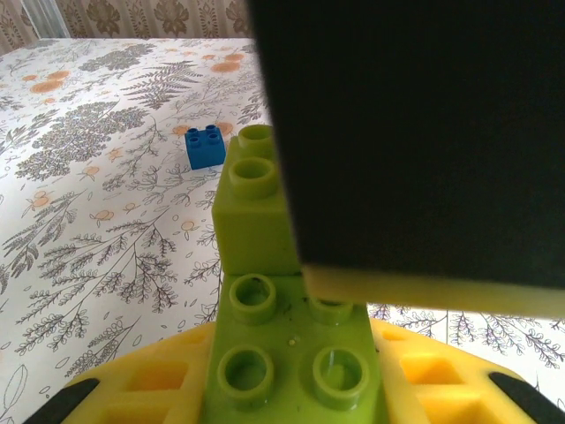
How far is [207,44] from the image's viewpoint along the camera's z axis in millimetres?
561

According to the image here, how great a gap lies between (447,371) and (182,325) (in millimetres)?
150

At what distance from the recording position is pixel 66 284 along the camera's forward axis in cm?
21.0

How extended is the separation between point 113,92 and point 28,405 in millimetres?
375

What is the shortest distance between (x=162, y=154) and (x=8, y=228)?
0.426 feet

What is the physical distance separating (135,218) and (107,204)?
32 millimetres

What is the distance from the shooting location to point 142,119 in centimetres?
37.0

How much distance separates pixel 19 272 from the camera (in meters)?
0.22

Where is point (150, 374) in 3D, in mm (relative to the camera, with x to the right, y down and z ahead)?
(-28, 34, 71)

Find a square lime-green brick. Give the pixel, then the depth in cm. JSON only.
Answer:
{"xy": [252, 208], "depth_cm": 6.6}

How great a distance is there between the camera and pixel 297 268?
0.244ft

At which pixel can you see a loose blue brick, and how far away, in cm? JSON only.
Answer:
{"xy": [204, 147], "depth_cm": 28.7}

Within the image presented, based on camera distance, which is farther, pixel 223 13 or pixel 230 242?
pixel 223 13

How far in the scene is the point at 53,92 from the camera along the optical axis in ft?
1.44

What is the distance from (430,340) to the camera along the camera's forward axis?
7.7cm

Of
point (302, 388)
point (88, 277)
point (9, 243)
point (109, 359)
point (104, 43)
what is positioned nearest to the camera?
point (302, 388)

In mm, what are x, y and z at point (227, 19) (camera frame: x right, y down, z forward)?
(-106, -352, 624)

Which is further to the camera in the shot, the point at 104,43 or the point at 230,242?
the point at 104,43

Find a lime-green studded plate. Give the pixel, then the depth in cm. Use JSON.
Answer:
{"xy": [291, 352], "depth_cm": 6.2}

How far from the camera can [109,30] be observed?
26.71 inches
